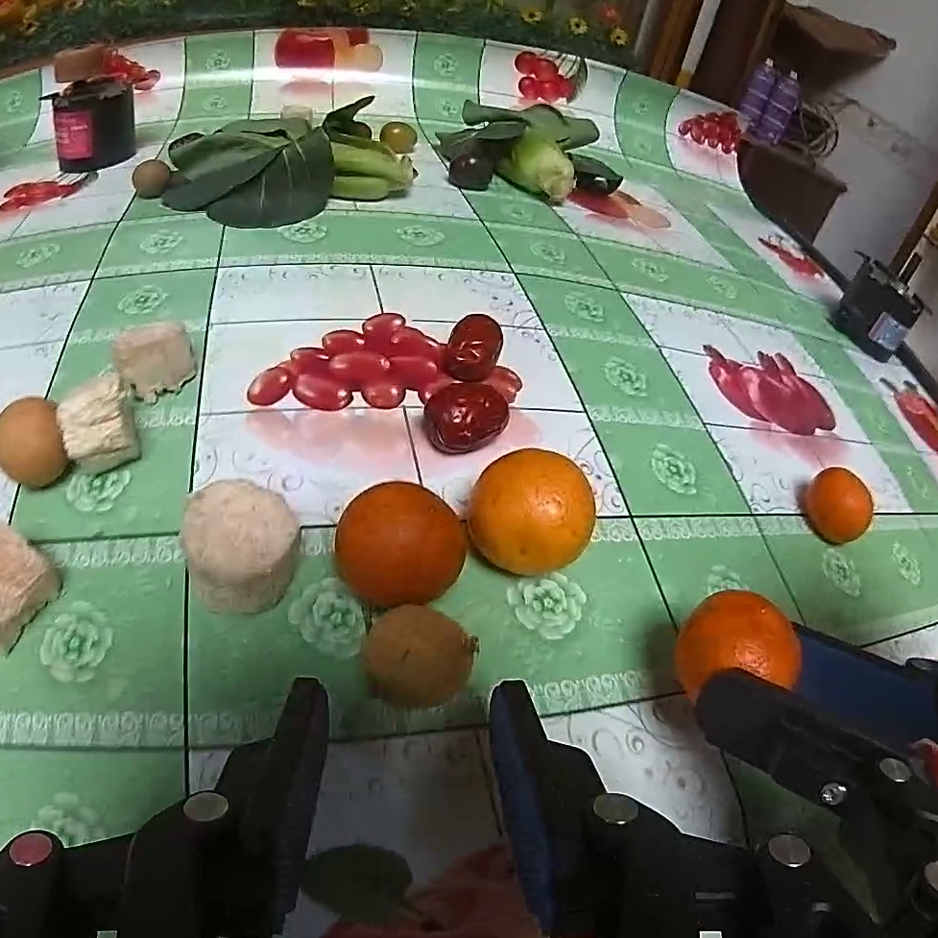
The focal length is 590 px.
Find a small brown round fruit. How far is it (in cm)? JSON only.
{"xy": [415, 652], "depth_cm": 13.2}
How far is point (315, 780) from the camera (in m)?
0.099
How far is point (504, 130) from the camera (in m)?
0.301
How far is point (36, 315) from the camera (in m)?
0.200
